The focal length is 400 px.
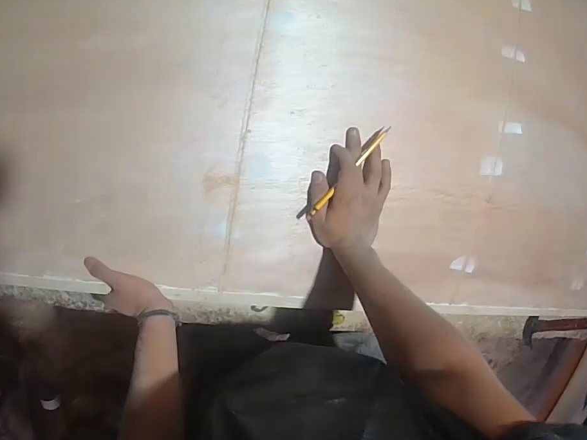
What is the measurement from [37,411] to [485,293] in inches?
68.78

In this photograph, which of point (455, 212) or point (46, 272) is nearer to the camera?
point (46, 272)

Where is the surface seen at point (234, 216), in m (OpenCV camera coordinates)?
(-0.079, -0.006, 0.535)

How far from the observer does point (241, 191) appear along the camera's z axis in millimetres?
527

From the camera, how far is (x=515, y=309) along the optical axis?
0.764m

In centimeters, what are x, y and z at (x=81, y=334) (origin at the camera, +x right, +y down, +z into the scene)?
(-84.1, 43.8, 136.5)

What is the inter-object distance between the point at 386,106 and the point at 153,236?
1.216 feet

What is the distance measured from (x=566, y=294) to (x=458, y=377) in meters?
0.726

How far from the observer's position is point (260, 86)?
0.488 metres

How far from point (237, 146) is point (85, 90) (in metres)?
0.218

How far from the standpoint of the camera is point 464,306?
2.283ft

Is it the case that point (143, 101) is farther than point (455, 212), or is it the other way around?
point (455, 212)

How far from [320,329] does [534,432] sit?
47.6 cm

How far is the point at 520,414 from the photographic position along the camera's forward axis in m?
0.262

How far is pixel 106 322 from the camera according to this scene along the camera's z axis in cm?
141.6

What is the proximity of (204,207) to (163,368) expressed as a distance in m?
0.217

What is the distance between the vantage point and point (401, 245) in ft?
2.037

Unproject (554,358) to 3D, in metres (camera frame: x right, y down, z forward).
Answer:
(1.598, 0.761, 1.894)

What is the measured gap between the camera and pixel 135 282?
50.8cm

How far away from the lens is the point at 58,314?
1.310 metres
